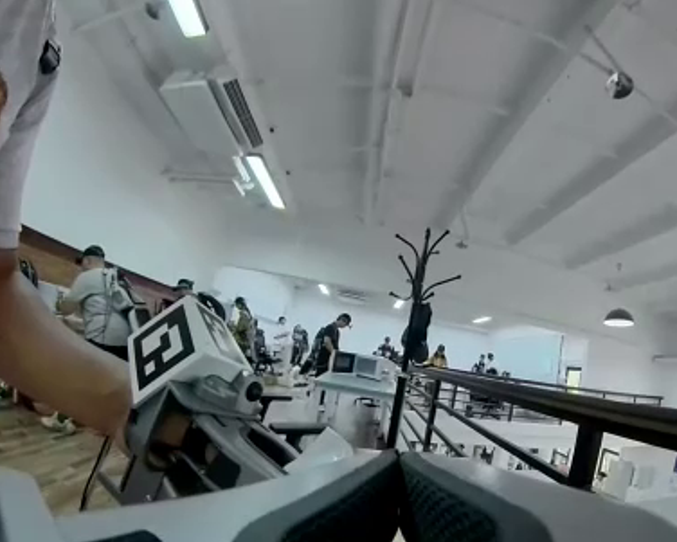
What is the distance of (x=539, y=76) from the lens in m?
2.142

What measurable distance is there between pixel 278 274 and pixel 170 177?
8.978 feet

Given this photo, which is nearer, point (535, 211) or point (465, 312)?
point (535, 211)

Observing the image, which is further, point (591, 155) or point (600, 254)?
point (600, 254)

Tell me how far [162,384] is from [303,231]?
5.840 metres

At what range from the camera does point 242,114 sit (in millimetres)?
2747

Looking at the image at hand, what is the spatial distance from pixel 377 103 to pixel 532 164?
2.407m

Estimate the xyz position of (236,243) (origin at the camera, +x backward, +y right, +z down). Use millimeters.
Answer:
(-6034, -2226, -611)

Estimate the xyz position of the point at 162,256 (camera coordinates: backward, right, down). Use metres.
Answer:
(-4.390, -2.940, -0.301)

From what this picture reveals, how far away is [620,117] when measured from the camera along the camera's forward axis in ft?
6.584

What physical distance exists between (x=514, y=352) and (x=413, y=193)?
4.277 metres

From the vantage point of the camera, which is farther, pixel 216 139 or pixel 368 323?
pixel 368 323

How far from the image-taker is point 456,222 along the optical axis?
16.734 ft

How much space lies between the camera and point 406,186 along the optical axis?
184.35 inches

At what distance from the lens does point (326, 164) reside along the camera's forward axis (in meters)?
4.439

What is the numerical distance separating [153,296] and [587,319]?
29.419 ft

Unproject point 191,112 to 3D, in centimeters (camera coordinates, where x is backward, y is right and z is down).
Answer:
(-278.9, -165.0, -174.7)

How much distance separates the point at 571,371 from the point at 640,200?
447.0cm

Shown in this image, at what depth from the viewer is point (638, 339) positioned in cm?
436.7

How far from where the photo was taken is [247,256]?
19.612 ft

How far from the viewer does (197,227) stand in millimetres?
5169
